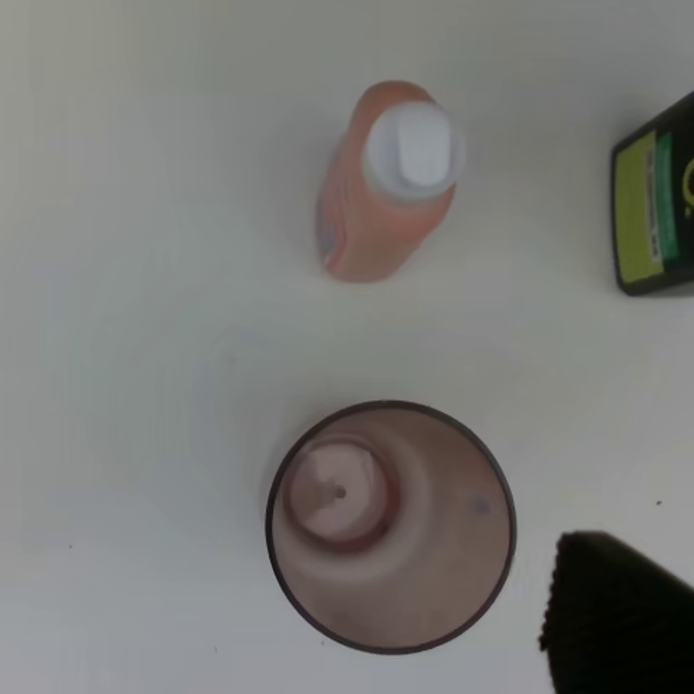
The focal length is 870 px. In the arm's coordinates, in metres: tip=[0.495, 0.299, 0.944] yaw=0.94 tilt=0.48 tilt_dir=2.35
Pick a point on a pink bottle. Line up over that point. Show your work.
Pink bottle: pixel (391, 184)
Spot straight below the gripper: (202, 468)
Gap right in the picture ≈ 0.047 m
Gap up in the picture ≈ 0.083 m
Picture right, in the arm's axes = (cos(yaw), sin(yaw)) = (cos(0.94), sin(0.94)) = (0.590, 0.808)
Picture up, in the arm's axes = (-sin(yaw), cos(yaw)) = (-0.808, 0.590)
Move = gap right * picture right + gap up * picture up = 0.047 * (0.590, 0.808) + 0.083 * (-0.808, 0.590) = (-0.039, 0.087) m
Target = tip + move = (0.495, 0.299) + (-0.039, 0.087) = (0.456, 0.386) m
Length of the move = sqrt((-0.039)^2 + 0.087^2) = 0.095 m
Lined up to begin with (within 0.02 m)? 0.095 >= 0.02, so no
